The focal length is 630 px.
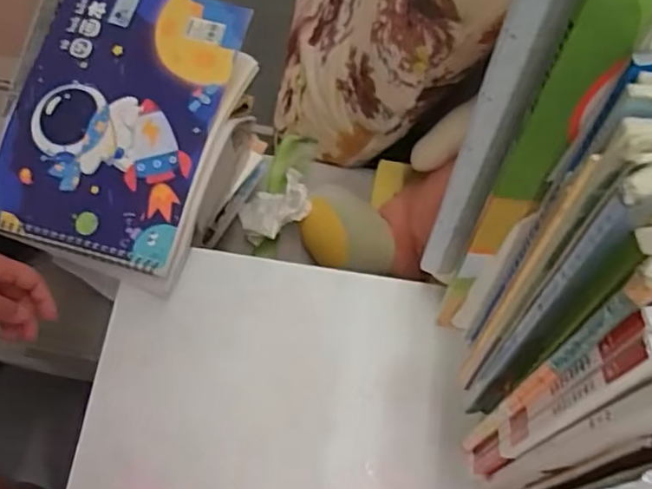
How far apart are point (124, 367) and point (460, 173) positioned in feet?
1.19

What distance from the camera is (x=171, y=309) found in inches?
22.90

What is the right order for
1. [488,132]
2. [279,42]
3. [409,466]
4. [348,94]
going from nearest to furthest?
[488,132], [409,466], [348,94], [279,42]

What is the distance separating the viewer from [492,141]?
0.33 meters

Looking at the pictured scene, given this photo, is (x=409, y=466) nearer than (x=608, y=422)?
No

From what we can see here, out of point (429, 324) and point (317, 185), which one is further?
point (317, 185)

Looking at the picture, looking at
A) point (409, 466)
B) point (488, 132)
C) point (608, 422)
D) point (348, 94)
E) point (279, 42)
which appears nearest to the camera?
point (608, 422)

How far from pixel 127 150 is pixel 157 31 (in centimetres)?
12.9

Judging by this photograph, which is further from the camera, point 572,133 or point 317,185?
point 317,185

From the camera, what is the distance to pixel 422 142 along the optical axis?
689mm

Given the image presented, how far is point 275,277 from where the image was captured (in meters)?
0.60

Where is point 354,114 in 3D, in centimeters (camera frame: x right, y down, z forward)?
(3.1, -14.8, 73.2)

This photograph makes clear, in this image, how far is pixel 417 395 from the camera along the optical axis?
56.8cm

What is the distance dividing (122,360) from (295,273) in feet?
0.59

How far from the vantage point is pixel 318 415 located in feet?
1.84

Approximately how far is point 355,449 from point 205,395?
0.14 m

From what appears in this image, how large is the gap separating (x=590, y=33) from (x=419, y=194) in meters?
0.49

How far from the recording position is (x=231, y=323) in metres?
0.58

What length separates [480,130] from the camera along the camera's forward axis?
0.32 meters

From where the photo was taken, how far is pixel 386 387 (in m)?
0.57

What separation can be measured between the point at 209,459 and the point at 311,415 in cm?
9.7

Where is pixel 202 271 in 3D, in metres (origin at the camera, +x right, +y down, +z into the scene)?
(-0.118, 0.026, 0.595)

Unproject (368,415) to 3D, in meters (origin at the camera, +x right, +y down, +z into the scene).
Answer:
(0.036, 0.152, 0.561)
